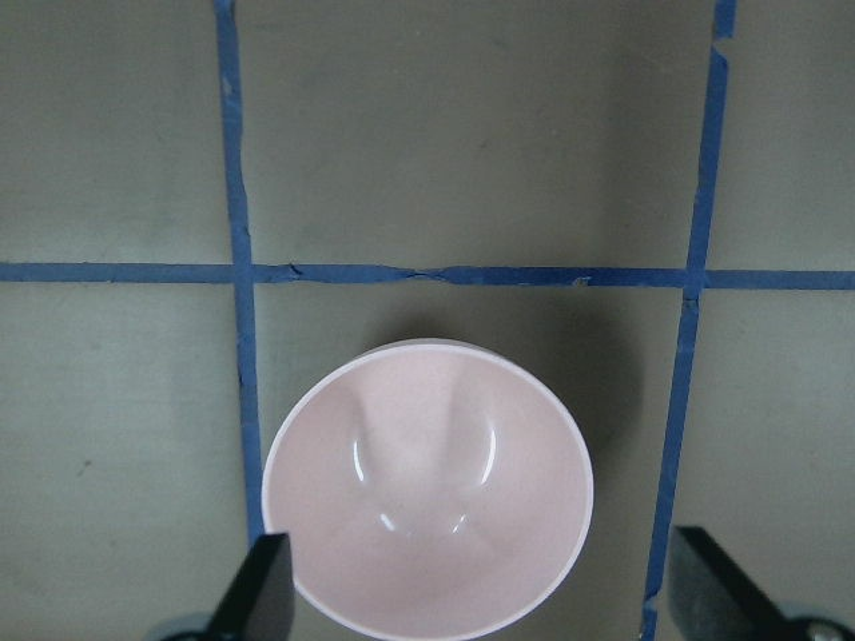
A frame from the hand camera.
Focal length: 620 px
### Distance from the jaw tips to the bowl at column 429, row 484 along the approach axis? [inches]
7.1 inches.

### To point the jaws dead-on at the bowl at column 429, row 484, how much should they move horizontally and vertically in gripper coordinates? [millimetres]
13 millimetres left, 49 millimetres down.

